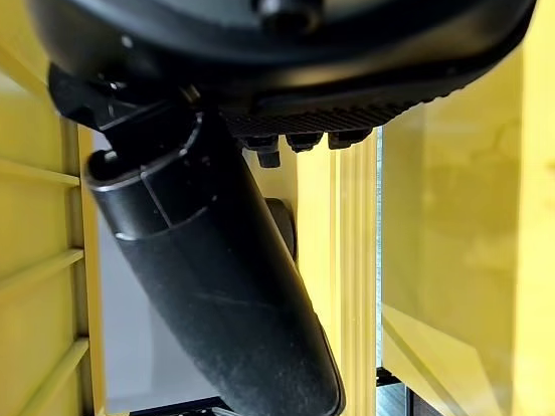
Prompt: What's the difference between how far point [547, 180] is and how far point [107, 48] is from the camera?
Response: I'd say 16.4 inches.

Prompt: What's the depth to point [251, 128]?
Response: 3.1 inches, roughly.

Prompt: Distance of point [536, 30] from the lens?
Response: Depth: 19.0 inches.

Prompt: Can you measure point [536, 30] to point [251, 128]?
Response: It comes to 24.8 inches.

